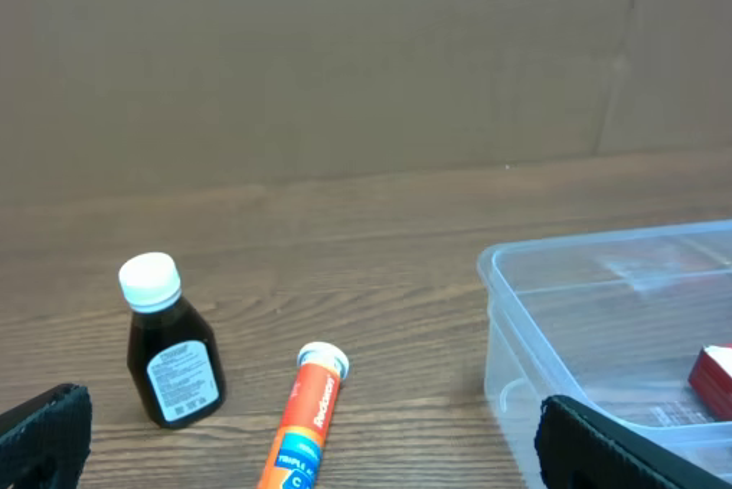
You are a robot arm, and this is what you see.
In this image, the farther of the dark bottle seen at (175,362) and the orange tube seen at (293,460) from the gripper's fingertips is the dark bottle.
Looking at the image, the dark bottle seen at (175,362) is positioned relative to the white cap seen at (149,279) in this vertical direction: down.
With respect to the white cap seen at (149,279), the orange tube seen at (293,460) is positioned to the right in the frame.
